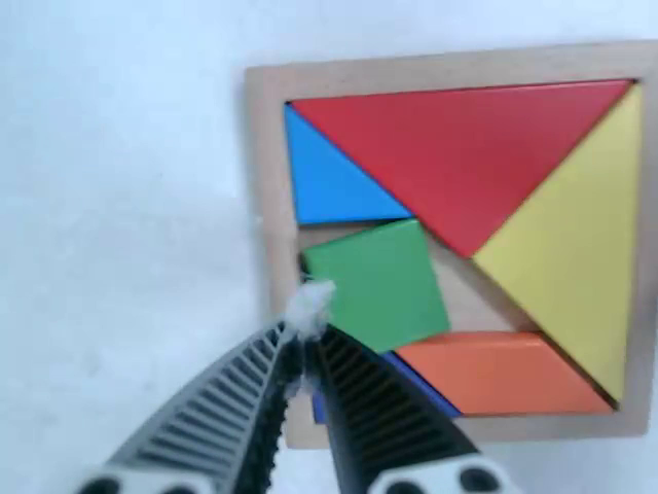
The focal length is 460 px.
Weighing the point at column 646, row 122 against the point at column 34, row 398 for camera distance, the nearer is the point at column 646, row 122.
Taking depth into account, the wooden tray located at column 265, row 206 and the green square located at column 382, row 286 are 44 mm apart.
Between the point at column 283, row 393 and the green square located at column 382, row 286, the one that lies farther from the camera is the green square located at column 382, row 286.
